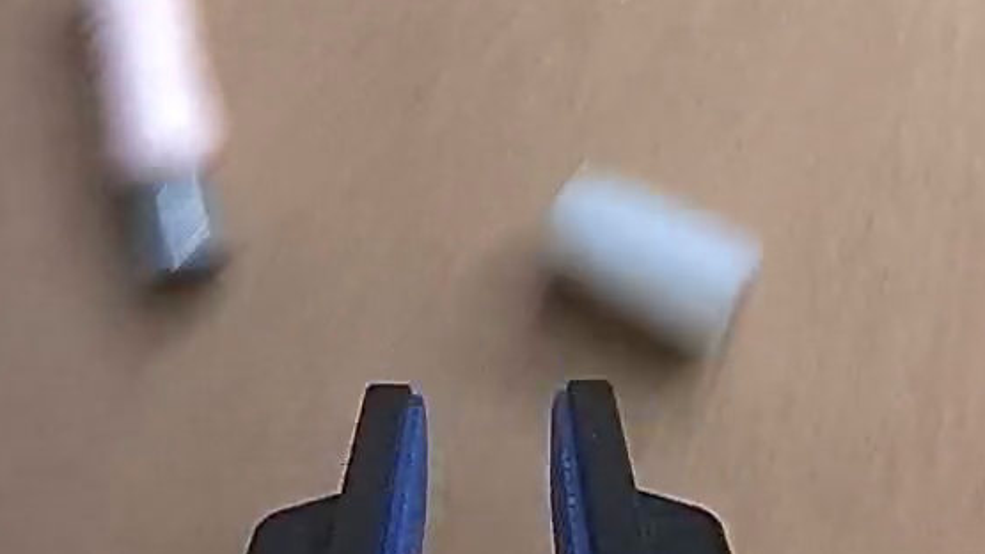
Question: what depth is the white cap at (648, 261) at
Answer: 15.5 cm, roughly.

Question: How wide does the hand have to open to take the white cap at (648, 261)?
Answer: The white cap at (648, 261): about 2.0 cm.

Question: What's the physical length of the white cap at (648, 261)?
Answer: 3.2 cm or so.

